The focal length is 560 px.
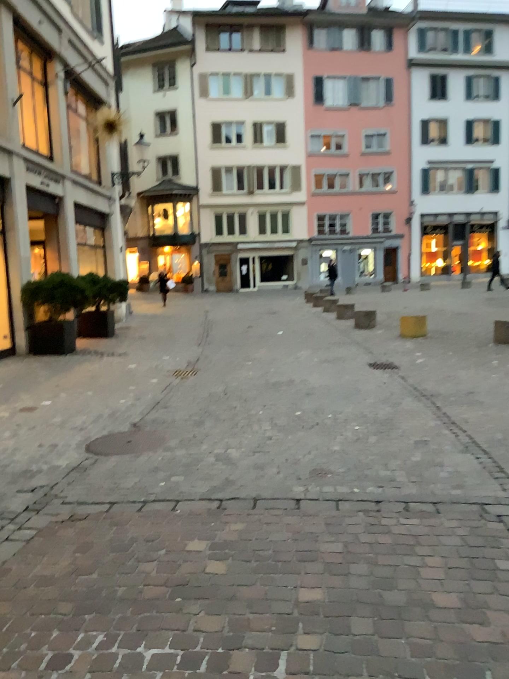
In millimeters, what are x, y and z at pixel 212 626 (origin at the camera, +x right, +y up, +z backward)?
(-156, -1111, -2125)

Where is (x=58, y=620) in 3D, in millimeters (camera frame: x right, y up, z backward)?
(-776, -1148, -2236)

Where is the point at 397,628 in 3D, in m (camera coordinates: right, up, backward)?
(0.53, -1.09, -2.07)

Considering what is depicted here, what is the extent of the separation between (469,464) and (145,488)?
2146 millimetres

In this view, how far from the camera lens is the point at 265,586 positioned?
2383mm

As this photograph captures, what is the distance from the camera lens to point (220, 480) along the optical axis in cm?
365

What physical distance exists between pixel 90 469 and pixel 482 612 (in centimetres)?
276

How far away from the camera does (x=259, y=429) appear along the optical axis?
15.6 feet

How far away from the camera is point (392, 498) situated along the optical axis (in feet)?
10.6

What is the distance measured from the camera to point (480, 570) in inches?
96.8

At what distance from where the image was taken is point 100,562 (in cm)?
267

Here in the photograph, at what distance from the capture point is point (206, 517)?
10.2 ft

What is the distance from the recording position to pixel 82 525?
3.09 m

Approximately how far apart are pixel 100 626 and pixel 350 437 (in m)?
2.62

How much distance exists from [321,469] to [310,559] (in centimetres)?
118

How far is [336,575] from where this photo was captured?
244cm
